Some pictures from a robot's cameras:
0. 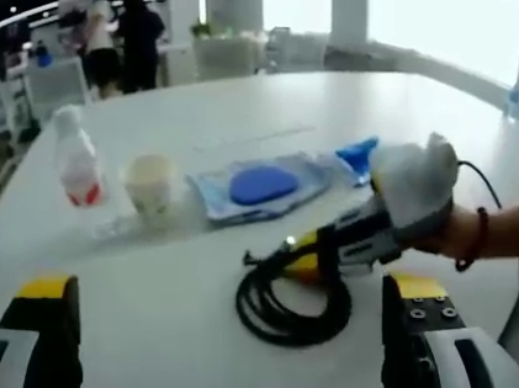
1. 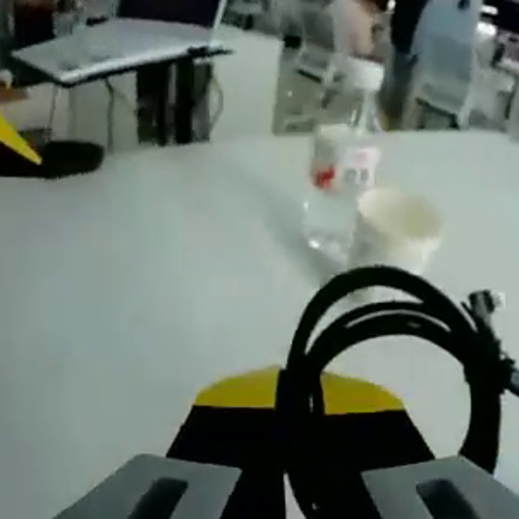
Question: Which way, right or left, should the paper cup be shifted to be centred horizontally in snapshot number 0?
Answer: Right.

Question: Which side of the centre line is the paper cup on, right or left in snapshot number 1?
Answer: Right.

